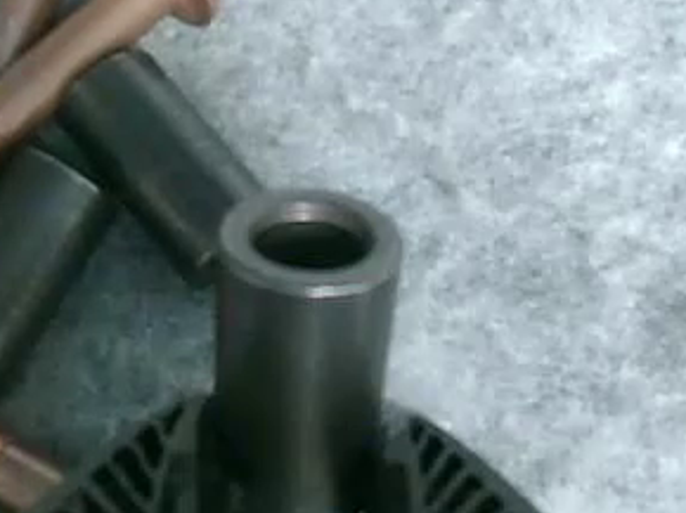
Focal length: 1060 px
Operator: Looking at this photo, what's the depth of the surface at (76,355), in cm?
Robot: ~15.8 cm
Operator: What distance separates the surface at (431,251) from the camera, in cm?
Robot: ~16.4 cm
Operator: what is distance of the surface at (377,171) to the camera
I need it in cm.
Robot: ~16.7 cm
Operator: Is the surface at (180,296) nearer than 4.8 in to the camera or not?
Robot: No
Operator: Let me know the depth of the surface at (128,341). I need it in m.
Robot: ~0.159 m
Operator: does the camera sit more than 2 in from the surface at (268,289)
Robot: Yes
